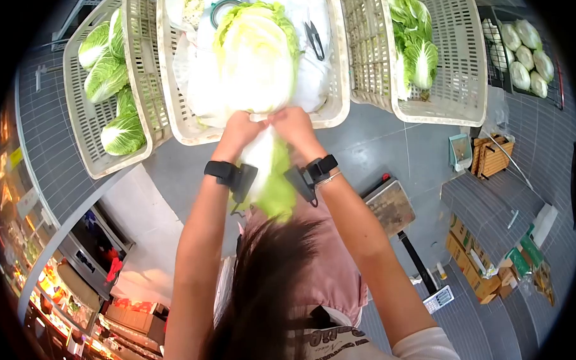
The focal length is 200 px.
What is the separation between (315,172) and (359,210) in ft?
0.31

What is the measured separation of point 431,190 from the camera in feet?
4.58

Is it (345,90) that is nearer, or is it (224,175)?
(224,175)

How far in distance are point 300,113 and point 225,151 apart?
0.15 m

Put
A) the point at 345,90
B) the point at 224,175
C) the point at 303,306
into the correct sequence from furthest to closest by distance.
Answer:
the point at 345,90 > the point at 303,306 > the point at 224,175

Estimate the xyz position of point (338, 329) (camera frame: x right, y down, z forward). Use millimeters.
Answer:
(76, 223, 222)

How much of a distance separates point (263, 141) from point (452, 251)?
111.51 inches

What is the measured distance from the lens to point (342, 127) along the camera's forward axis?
1.16 m

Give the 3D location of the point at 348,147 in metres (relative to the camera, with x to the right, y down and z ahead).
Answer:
(0.395, -0.213, 1.226)

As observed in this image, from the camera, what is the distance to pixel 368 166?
126.9 cm

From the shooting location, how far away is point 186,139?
0.43m

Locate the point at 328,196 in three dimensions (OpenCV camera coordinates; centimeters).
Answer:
(6.6, 2.7, 31.4)

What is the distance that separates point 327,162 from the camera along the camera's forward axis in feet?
1.02

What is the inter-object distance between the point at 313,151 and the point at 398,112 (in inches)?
10.37

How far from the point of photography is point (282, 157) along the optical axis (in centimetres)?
38.3

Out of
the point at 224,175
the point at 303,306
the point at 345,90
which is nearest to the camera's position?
the point at 224,175

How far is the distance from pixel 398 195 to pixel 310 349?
1.27 metres

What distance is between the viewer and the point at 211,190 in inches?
10.91

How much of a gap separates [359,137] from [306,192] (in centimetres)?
98.6

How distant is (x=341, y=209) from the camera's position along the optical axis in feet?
1.00

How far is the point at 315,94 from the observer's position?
430mm

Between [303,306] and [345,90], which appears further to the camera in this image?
[345,90]
